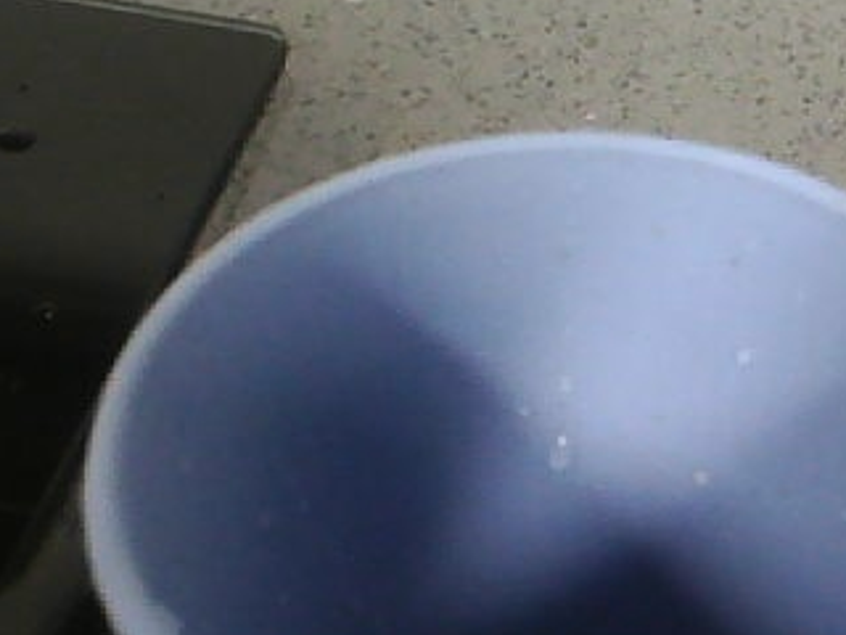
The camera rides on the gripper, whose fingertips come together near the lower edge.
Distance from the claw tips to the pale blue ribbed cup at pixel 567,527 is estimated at 0.031 m.
